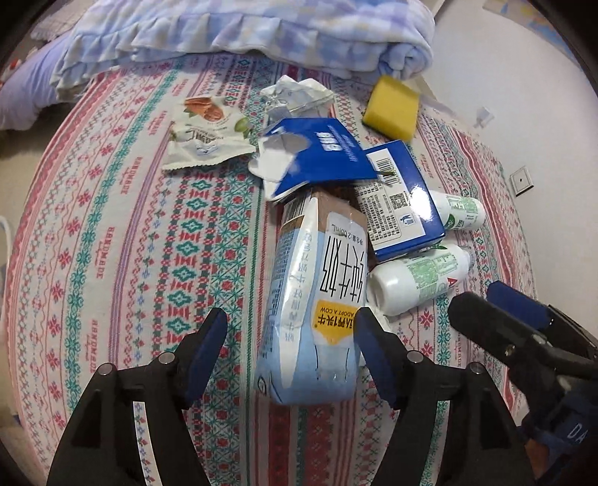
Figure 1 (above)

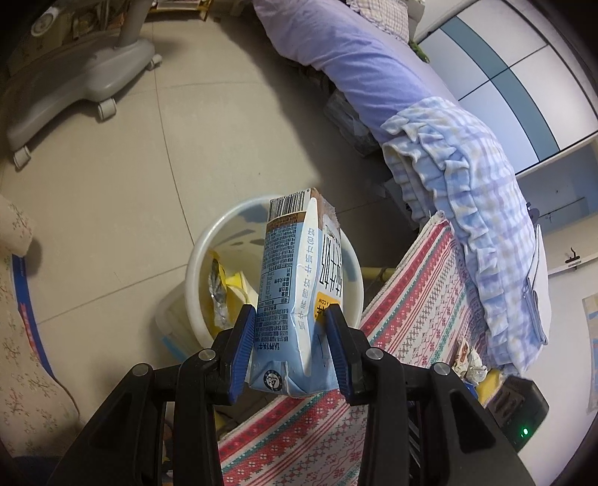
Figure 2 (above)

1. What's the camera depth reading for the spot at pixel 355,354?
6.9 cm
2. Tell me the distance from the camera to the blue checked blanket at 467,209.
35.0 cm
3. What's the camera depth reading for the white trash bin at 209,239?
18.5 cm
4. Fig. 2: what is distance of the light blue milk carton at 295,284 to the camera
9.7 cm
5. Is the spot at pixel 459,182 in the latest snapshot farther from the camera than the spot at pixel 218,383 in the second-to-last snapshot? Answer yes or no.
yes
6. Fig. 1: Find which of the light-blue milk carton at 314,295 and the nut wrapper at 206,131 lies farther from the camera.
the nut wrapper
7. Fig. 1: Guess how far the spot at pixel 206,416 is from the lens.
12.1 cm
